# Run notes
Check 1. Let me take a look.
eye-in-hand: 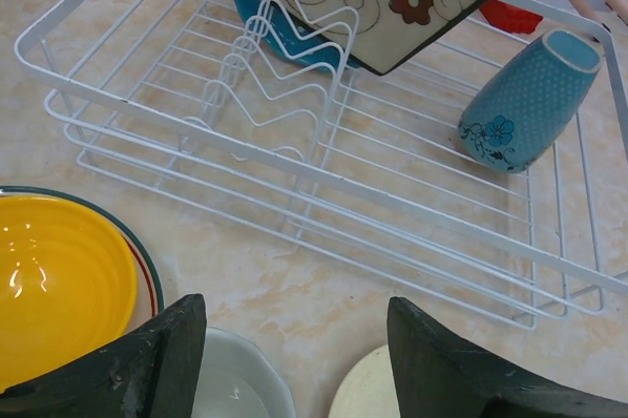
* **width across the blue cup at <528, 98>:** 7.2 centimetres
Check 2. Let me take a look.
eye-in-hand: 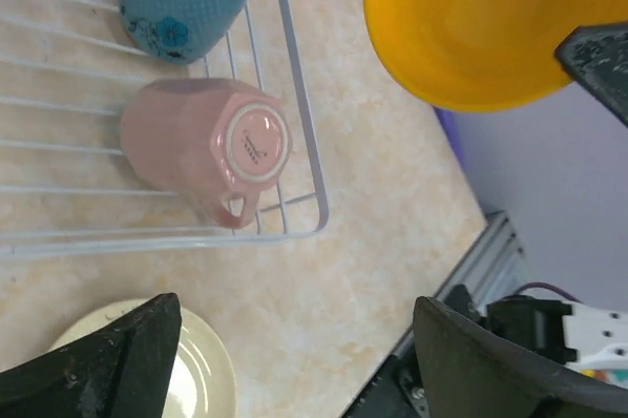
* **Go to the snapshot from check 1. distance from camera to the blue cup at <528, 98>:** 36.9 centimetres
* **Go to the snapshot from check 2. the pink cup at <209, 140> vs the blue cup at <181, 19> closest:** the pink cup
